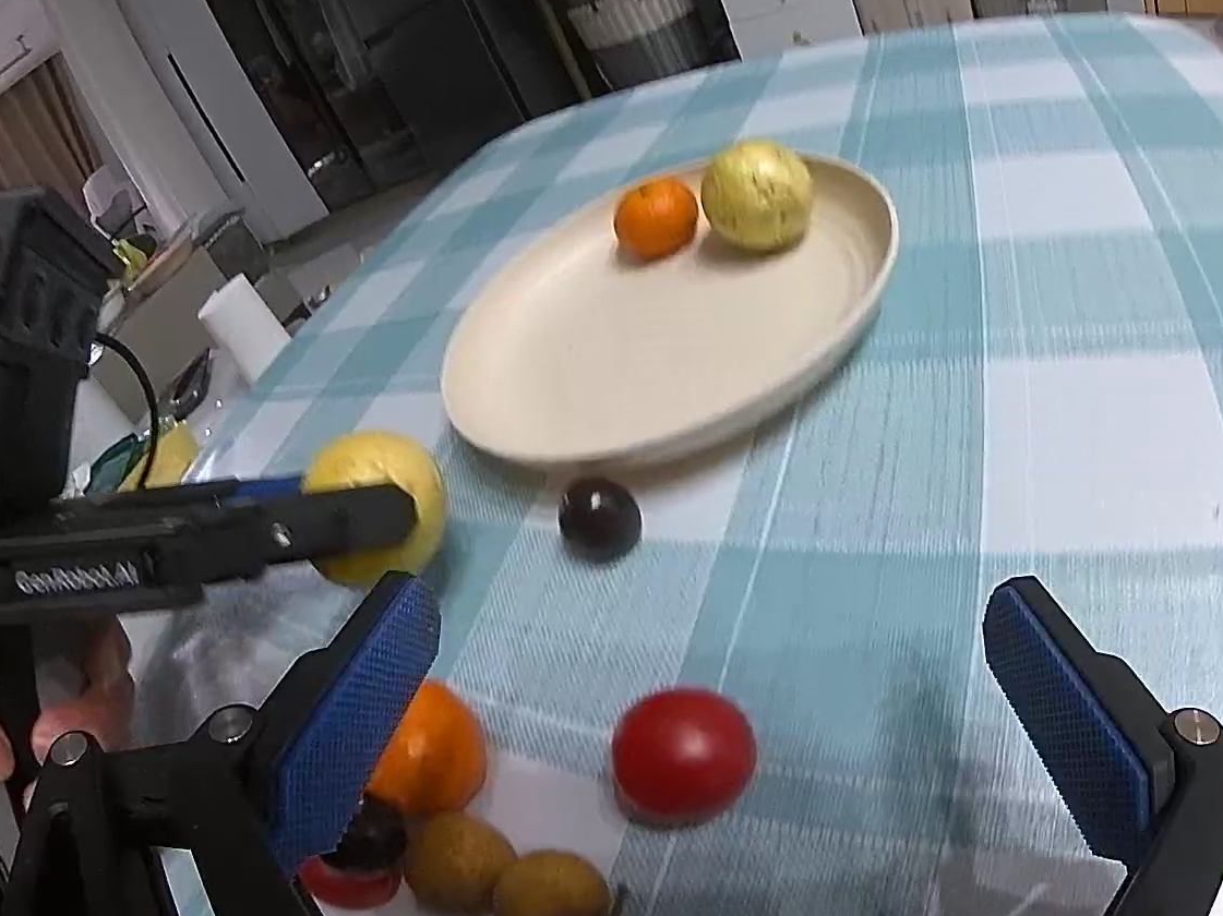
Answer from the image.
The dark plum measures 1 inch across.
The red tomato appears at a camera distance of 5 inches.
Measured from the camera, the dark plum is 7 inches away.
The 3D distance between the red tomato at pixel (682, 755) and the dark plum at pixel (600, 518) comes to 3 inches.
